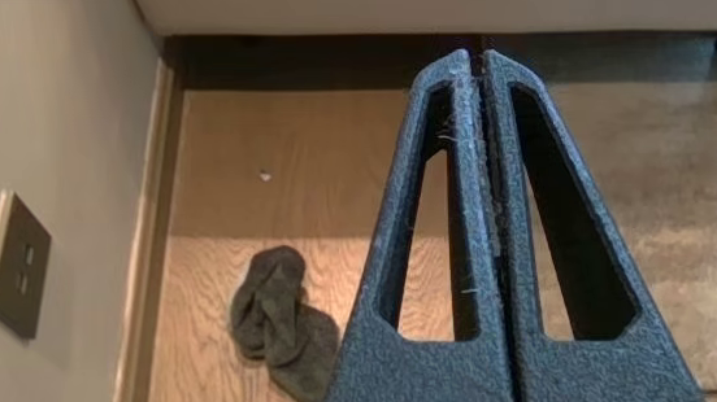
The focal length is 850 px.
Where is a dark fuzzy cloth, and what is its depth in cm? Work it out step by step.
Location: (283, 332)
Edges: (243, 353), (324, 312)
Size in pixels = sqrt((324 - 243)**2 + (353 - 312)**2) = 91 px
Real size ~ 10.1 cm
Depth = focal length * real size / size in pixels = 850 * 10.1 / 91 = 94.3 cm
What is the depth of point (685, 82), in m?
1.14
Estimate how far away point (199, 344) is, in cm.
95.7
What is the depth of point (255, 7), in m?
0.94
